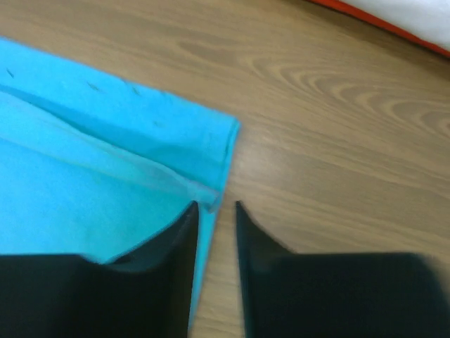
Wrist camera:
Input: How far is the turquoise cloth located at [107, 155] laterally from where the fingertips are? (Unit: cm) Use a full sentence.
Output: Measured left/right from the fingertips, the turquoise cloth sits 8.0 centimeters to the left.
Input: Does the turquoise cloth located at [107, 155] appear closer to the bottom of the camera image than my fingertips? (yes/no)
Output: No.
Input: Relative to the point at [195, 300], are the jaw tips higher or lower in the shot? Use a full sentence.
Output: The jaw tips are higher in the shot.
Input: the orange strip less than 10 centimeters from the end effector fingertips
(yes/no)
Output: No
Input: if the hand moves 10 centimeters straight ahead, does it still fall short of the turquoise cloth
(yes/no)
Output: No
